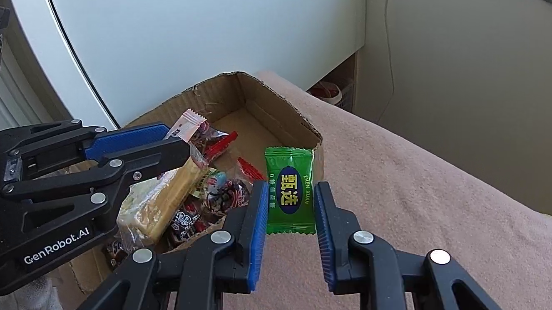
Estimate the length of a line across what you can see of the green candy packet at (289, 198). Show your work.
Real size ≈ 4.3 cm
Edges: (289, 147), (290, 232)
Size in pixels = √((290 − 289)² + (232 − 147)²) = 85 px
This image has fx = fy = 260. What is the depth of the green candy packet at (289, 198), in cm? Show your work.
Distance from the camera = focal length × real size / size in pixels = 260 × 4.3 / 85 = 13.2 cm
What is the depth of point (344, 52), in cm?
62.2
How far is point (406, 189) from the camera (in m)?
0.227
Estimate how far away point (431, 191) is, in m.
0.221
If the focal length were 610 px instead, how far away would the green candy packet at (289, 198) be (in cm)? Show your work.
Distance from the camera = focal length × real size / size in pixels = 610 × 4.3 / 85 = 30.9 cm
